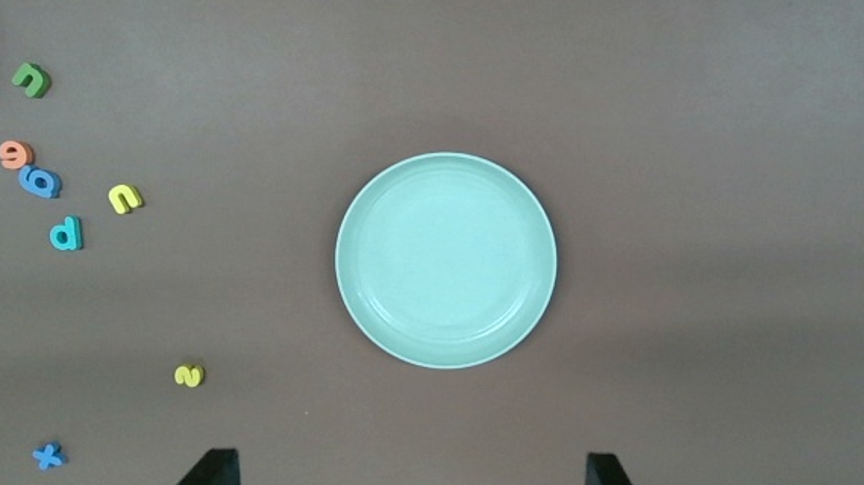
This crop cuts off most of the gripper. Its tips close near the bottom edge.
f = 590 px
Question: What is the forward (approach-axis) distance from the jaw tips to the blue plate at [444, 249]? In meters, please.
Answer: The blue plate at [444, 249]: 0.384 m.

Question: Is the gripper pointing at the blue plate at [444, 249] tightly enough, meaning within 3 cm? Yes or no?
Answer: Yes

